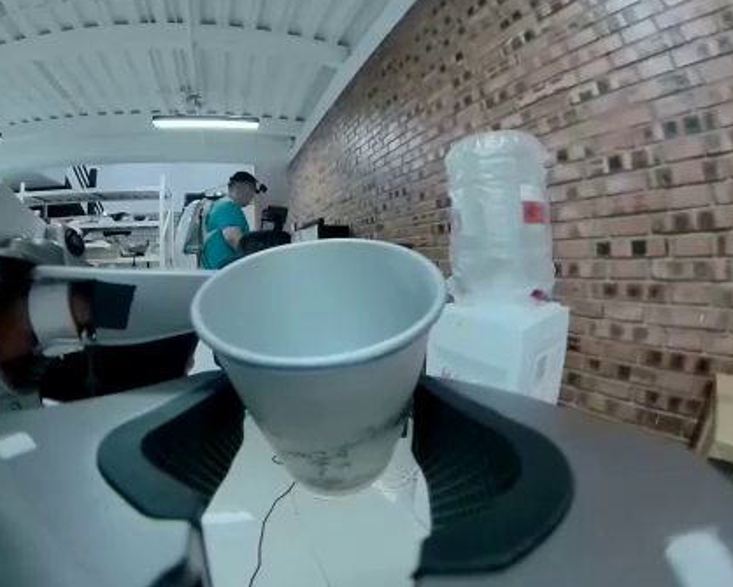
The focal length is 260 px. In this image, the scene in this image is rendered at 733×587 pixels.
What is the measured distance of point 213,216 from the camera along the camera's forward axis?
55.66 inches

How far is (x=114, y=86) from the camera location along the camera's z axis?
1.42 m

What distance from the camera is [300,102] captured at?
2.56 m

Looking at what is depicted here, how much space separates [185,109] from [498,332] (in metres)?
3.63

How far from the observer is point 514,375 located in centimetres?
53.6

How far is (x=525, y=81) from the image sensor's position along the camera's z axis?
2.268 feet

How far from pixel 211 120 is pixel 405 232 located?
229.2cm

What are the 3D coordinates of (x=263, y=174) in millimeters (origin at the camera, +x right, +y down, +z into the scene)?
(-1454, -1692, 3339)

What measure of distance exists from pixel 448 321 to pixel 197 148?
3697 mm

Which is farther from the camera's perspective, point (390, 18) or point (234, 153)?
point (234, 153)

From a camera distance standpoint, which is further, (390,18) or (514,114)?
(390,18)

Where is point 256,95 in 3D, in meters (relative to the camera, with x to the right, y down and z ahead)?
(-1.178, -2.181, 2.262)

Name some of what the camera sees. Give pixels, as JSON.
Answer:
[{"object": "white paper cup", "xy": [321, 349]}, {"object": "white water dispenser", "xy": [502, 333]}]

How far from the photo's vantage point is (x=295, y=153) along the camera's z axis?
313.4cm

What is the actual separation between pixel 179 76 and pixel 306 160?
1.65 meters

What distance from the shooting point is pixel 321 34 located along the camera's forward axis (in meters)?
1.52

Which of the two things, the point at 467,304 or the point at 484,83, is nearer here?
the point at 467,304

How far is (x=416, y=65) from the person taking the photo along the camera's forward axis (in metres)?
1.10
